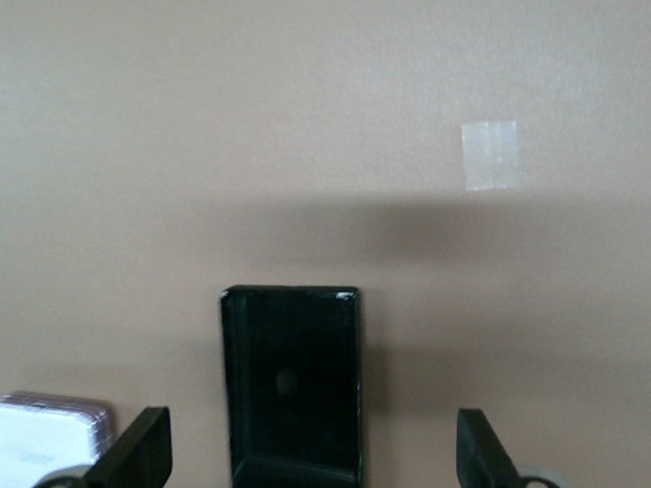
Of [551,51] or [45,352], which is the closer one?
[551,51]

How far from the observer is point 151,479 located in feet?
0.45

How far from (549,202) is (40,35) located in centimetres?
26.3

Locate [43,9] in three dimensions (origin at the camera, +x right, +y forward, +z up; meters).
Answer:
(-0.142, 0.246, 0.119)

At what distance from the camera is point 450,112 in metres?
0.21

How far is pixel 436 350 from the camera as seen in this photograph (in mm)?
236

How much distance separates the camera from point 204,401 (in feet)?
0.89

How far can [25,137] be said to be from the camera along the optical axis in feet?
0.86

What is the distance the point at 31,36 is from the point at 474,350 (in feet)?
0.90

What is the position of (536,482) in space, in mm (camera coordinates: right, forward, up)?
(46, 104, -52)

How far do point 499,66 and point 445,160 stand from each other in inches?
1.81

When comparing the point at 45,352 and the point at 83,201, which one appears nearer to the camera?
the point at 83,201

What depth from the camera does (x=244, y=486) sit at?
259mm

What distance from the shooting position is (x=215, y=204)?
24.7 centimetres

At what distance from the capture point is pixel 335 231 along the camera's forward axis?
236 millimetres

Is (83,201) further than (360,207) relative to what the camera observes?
Yes

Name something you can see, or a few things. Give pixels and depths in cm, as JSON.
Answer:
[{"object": "white-lavender phone", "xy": [40, 437], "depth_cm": 28.5}]

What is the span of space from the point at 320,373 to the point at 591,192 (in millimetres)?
151
